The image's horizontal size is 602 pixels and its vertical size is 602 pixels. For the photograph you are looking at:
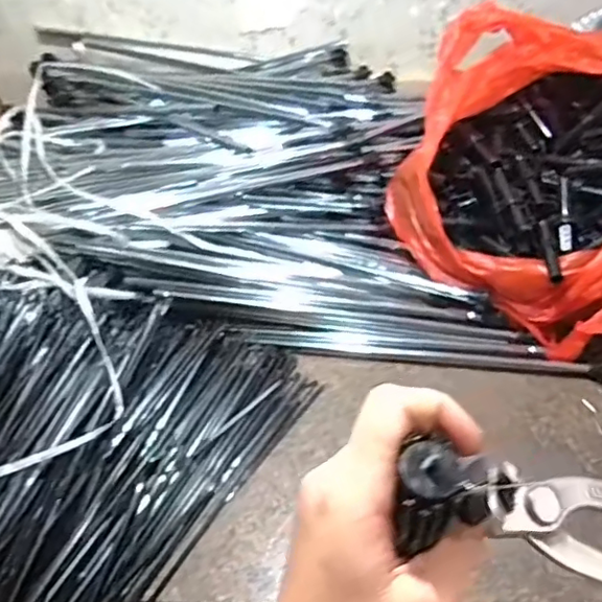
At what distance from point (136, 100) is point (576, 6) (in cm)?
53.5

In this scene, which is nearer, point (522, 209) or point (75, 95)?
point (522, 209)

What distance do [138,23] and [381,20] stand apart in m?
0.300

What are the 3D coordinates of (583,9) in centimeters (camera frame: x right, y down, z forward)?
(34.3, -34.0, 76.1)

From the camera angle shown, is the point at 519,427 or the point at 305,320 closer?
the point at 519,427

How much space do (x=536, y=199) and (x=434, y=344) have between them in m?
0.162

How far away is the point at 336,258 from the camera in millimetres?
634

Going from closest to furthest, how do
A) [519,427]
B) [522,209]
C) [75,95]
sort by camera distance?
[519,427]
[522,209]
[75,95]

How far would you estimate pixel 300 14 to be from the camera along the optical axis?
0.815m

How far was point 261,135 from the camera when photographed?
2.363 ft

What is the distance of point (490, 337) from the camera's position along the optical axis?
56.5 cm

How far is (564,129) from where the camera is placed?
63.4 centimetres

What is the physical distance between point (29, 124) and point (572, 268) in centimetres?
55.3

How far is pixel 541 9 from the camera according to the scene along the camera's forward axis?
2.505 feet

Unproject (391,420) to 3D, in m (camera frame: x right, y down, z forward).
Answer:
(0.031, 0.041, 0.202)

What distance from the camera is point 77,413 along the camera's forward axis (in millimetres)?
512

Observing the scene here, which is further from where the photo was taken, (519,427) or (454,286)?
(454,286)

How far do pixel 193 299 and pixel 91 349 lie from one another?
0.106 m

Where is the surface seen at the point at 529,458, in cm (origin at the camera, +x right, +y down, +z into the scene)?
(19.1, 13.3, 48.5)

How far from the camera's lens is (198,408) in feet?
1.755

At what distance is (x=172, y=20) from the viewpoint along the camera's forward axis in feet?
2.730

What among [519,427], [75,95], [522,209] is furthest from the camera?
[75,95]

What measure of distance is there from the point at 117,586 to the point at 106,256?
0.305m
